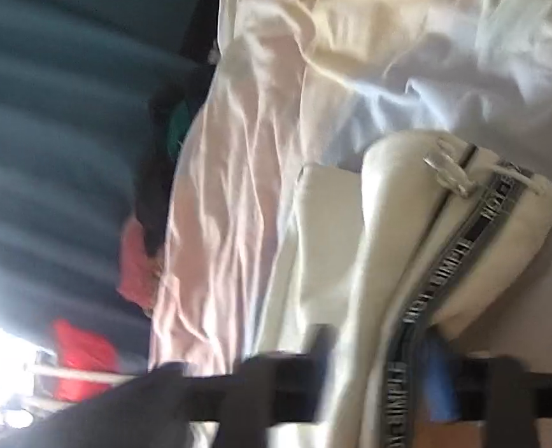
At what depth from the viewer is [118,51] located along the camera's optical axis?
1657 mm

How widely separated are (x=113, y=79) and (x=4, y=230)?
2.287 feet

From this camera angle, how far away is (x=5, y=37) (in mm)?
1501

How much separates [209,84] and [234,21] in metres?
0.78

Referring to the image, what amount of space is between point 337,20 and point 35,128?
1571 millimetres

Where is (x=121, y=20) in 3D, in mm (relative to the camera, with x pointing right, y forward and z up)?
(-626, 1654, 769)

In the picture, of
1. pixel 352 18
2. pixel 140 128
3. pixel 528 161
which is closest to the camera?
pixel 528 161

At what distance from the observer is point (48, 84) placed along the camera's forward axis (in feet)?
5.21

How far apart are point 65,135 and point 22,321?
0.73m

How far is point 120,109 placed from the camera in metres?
1.70

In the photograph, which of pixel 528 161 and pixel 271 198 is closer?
pixel 528 161

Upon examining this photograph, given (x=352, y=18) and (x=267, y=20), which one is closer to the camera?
(x=352, y=18)

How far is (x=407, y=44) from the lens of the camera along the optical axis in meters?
0.29

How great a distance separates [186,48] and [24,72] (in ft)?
2.13

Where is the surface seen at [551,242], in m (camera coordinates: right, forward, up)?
(0.107, 0.164, -0.007)

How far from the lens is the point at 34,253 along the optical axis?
1667 millimetres

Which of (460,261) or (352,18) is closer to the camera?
(460,261)

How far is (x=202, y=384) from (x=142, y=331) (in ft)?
5.92

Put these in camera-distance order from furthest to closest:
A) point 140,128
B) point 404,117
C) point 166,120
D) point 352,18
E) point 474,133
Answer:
point 140,128 → point 166,120 → point 352,18 → point 404,117 → point 474,133

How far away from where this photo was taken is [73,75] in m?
1.62

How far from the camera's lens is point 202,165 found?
572 millimetres

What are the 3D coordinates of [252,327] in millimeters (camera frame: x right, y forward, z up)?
(-21, 389, -85)

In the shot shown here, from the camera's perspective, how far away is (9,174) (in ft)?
5.22
